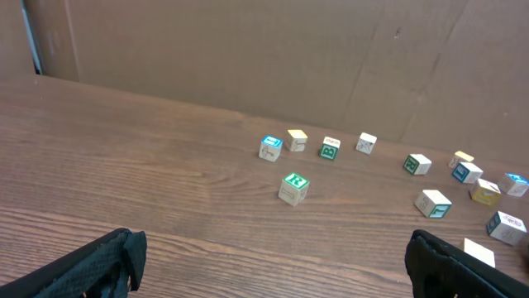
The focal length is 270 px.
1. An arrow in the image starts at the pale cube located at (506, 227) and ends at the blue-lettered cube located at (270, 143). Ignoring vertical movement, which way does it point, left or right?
Left.
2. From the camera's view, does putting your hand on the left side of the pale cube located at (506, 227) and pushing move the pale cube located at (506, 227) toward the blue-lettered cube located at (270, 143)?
No.
